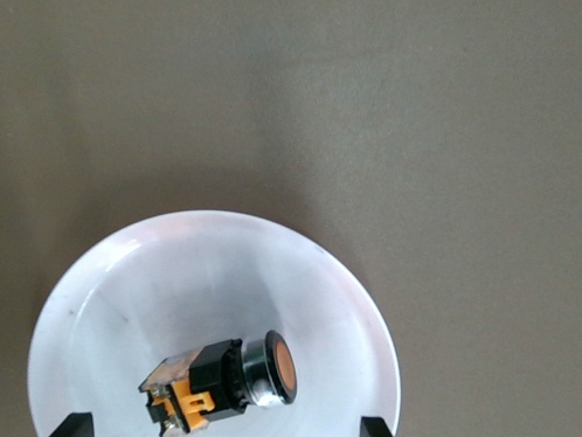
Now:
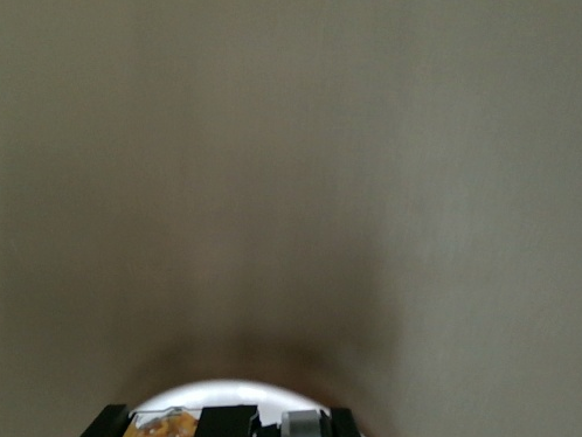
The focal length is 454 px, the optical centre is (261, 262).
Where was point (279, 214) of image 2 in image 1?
[160, 35]
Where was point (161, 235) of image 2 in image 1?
[38, 92]
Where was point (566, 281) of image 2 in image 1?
[462, 34]
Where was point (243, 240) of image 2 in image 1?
[129, 74]
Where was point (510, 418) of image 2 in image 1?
[436, 190]
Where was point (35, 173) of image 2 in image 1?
out of view
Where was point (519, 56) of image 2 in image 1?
out of view
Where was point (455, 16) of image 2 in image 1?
out of view
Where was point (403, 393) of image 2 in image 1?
[331, 193]
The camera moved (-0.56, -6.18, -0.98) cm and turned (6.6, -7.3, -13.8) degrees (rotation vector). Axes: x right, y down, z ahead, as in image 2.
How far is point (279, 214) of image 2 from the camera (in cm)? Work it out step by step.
Same point in image 1: (160, 35)
Lens distortion: small
Without the rotation = (160, 35) rotated by (-6.6, 7.3, 13.8) degrees = (269, 90)
Disparity in y = 90 - 214 = -124 px
Pixels from centre = 90 - 262 = -172 px
Depth = (focal length · move down - pixels from centre · move ahead) / disparity = (454 · (-6.18) - (-172) · (-0.98)) / (-124) = (-2805.72 - 168.56) / (-124) = -2974.28 / (-124) = 24.0 cm
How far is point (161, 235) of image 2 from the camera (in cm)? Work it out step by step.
Same point in image 1: (38, 92)
Lens distortion: small
Without the rotation = (38, 92) rotated by (-6.6, 7.3, 13.8) degrees = (149, 118)
Disparity in y = 118 - 235 = -117 px
Pixels from centre = 118 - 262 = -144 px
Depth = (focal length · move down - pixels from centre · move ahead) / disparity = (454 · (-6.18) - (-144) · (-0.98)) / (-117) = (-2805.72 - 141.12) / (-117) = -2946.84 / (-117) = 25.2 cm
